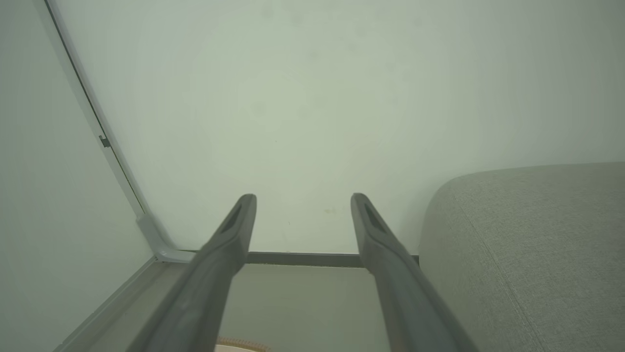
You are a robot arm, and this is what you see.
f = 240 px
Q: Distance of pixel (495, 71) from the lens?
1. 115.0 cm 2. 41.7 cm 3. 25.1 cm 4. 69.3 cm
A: 2
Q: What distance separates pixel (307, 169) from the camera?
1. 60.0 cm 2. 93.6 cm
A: 1
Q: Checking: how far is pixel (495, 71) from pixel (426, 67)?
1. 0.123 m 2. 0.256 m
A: 1
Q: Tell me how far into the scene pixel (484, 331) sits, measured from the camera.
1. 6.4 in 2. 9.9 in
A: 2
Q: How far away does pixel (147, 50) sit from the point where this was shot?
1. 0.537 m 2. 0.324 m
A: 1
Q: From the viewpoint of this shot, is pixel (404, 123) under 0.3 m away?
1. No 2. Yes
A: 1
